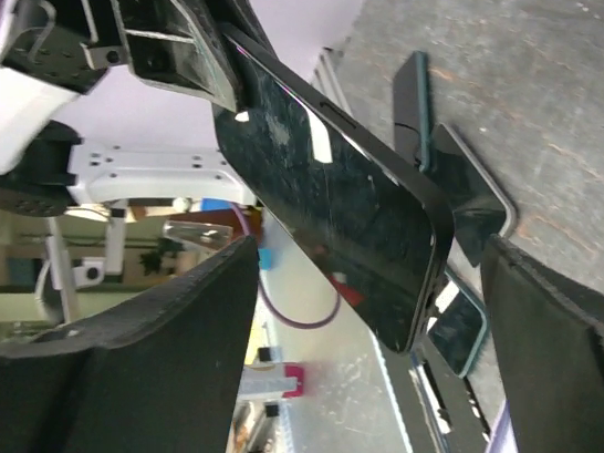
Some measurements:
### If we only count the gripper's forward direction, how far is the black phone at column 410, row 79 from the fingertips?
around 359 millimetres

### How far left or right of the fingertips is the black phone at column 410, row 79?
42 millimetres to the right

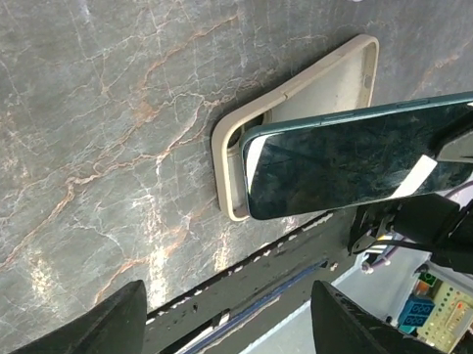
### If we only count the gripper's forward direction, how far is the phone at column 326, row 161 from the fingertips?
around 108 millimetres

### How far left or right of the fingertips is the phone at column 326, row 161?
56 millimetres to the right

